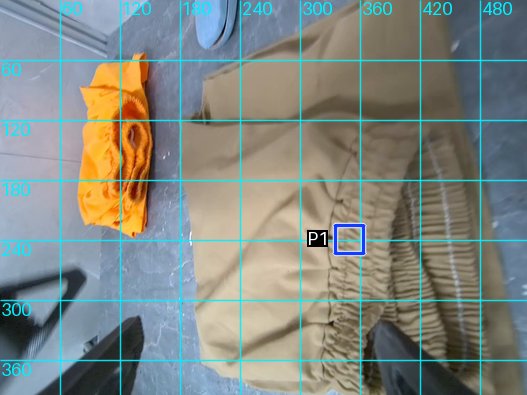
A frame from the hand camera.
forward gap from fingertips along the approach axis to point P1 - 69 millimetres
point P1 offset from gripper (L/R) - right: 63 millimetres
